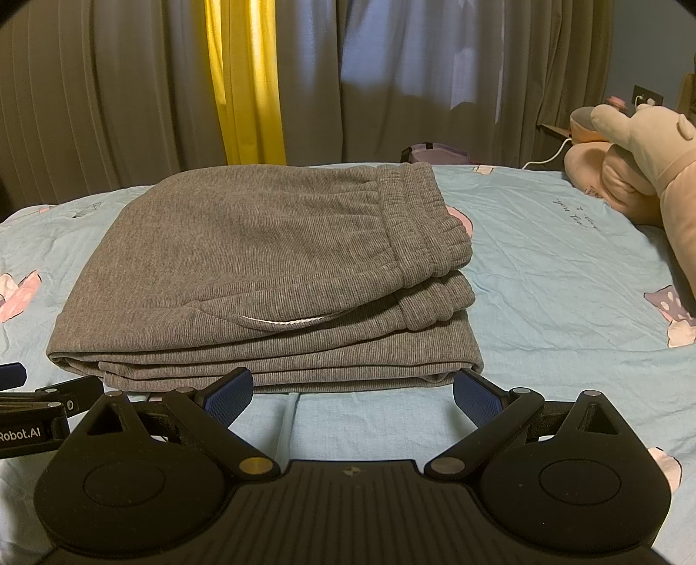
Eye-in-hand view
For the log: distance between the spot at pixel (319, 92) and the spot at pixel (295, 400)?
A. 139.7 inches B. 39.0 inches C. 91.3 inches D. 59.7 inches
B
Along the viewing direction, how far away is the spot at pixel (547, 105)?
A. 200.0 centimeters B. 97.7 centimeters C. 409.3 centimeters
B
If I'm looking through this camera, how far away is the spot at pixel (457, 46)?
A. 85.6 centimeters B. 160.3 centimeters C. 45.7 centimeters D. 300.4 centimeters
A
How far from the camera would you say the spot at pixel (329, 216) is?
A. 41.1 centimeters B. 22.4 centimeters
B
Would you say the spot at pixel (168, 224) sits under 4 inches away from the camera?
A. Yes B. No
B
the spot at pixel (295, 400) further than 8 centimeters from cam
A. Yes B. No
A
